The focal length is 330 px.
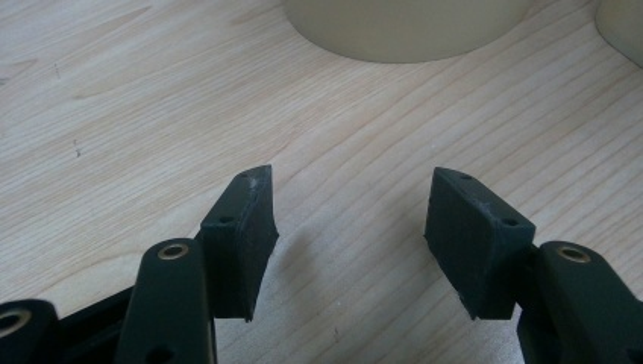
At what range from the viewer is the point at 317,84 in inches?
6.00

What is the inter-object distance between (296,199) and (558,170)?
0.095 metres

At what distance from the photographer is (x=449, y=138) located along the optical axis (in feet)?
0.423

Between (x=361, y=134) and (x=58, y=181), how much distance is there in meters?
0.137

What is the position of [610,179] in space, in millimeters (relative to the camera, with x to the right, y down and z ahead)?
(100, -1, 113)

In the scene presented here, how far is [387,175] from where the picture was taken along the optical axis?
125 mm

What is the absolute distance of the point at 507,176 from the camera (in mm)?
118

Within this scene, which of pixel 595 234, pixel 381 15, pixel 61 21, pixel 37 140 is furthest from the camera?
pixel 61 21

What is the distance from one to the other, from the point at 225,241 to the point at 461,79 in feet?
0.404

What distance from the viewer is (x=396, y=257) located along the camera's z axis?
11.0 centimetres

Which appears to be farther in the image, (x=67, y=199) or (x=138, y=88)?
(x=138, y=88)

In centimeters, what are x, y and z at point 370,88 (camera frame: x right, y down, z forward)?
(2.2, -4.2, 14.7)

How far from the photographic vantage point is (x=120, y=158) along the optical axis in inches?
5.81

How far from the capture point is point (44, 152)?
0.157 meters

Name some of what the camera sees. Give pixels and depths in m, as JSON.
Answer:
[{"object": "cream tub", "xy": [407, 26], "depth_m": 0.135}]

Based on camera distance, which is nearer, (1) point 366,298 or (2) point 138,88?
(1) point 366,298

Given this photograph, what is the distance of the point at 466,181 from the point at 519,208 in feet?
0.137

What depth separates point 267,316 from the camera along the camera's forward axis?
10.7cm
